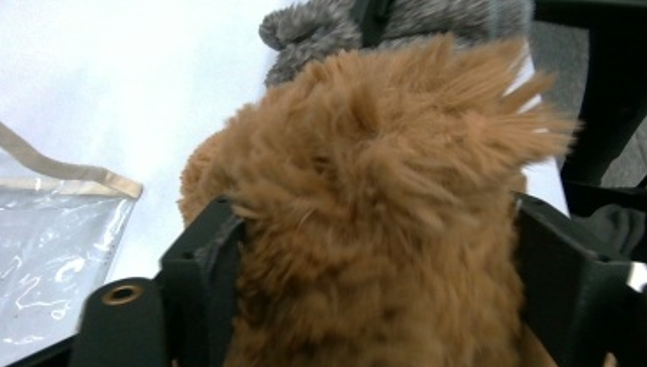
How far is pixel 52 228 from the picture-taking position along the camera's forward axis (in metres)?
0.268

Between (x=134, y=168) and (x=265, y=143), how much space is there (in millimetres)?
223

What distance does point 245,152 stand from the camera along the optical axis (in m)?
0.097

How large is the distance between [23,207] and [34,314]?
0.081 m

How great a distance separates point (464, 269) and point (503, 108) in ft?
0.129

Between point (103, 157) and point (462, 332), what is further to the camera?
point (103, 157)

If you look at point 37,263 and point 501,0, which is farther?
point 37,263

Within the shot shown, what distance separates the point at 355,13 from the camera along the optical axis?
19.0 centimetres

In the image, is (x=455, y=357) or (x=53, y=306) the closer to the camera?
(x=455, y=357)

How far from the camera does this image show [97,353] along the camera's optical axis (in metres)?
0.052

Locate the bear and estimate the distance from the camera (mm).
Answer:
(381, 154), 82 mm

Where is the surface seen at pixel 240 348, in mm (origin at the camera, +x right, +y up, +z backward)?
(-18, -37, -86)

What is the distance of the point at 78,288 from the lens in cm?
24.7

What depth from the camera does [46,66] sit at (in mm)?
341

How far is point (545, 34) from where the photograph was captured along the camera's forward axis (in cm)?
107.8

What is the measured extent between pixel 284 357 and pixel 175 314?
0.027 m

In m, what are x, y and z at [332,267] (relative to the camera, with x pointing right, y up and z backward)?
(0.002, -0.018, -0.082)

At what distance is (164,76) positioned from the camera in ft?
1.045
